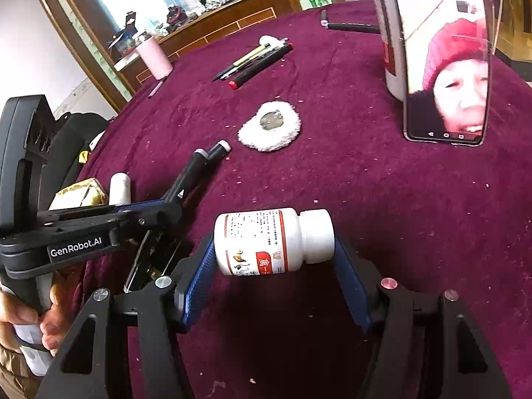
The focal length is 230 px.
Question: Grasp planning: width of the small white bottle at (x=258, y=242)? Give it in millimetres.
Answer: about 33 mm

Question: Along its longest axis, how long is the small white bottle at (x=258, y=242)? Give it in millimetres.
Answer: about 60 mm

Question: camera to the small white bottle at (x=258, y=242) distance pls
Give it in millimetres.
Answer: about 106 mm

